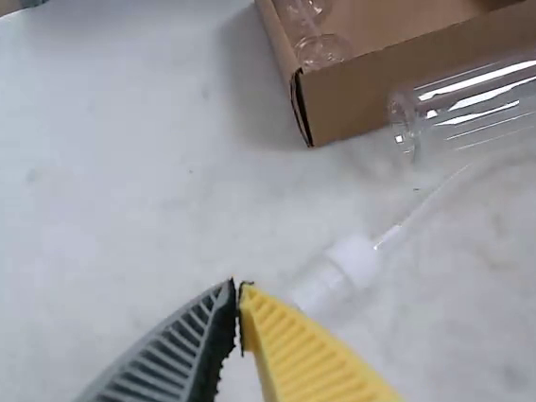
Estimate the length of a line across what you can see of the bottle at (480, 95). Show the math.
Actual span ≈ 4.7 cm
Edges: (472, 68), (495, 147)
Span in pixels = √((495 - 472)² + (147 - 68)²) = 82 px
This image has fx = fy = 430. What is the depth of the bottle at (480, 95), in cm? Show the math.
Depth = focal length × actual span / span in pixels = 430 × 4.7 / 82 = 24.6 cm
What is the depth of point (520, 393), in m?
0.179
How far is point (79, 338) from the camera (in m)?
0.249
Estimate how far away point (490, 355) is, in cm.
18.9
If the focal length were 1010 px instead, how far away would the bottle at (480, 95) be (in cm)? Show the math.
Depth = focal length × actual span / span in pixels = 1010 × 4.7 / 82 = 57.9 cm
